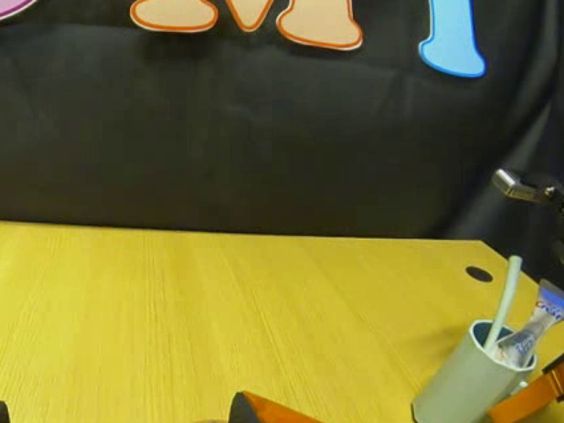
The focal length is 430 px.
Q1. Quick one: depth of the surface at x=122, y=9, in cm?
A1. 45.5 centimetres

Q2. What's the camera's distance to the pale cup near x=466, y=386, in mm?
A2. 302 millimetres

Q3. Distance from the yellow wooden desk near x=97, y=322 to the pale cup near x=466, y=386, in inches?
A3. 13.8 inches

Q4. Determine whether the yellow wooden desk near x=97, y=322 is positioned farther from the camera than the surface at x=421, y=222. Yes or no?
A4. no

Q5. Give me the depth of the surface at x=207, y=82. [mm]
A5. 544 millimetres

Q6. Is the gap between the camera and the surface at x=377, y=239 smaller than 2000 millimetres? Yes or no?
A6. yes

